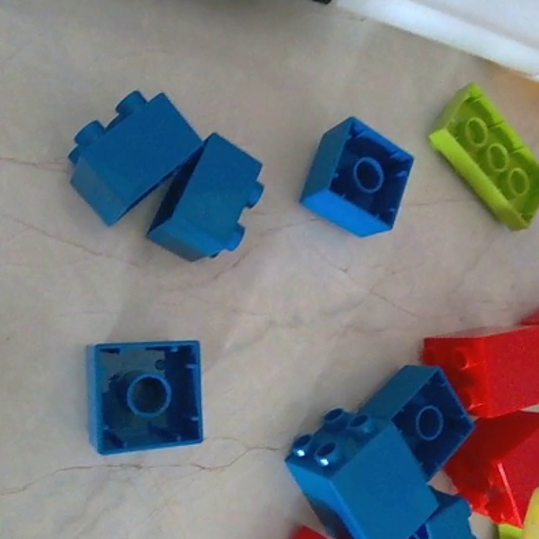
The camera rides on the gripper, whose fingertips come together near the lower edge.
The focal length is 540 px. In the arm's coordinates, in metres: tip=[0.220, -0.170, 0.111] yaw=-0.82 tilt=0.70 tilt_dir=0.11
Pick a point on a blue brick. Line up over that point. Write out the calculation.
Blue brick: at (144, 385)
Where the gripper would land: (145, 456)
Error right in the image ~ 0.001 m
Error up in the image ~ 0.020 m
Image right, in the arm's axes = (cos(yaw), sin(yaw)) = (cos(-0.82), sin(-0.82)) = (0.682, -0.731)
Image up, in the arm's axes = (-sin(yaw), cos(yaw)) = (0.731, 0.682)
Move = error right * image right + error up * image up = 0.001 * (0.682, -0.731) + 0.020 * (0.731, 0.682) = (0.015, 0.013) m
New position = tip + move = (0.220, -0.170) + (0.015, 0.013) = (0.235, -0.157) m
Distance to move = sqrt(0.015**2 + 0.013**2) = 0.01985 m
Lined up before the move (within 0.02 m)? 0.01985 < 0.02, so yes
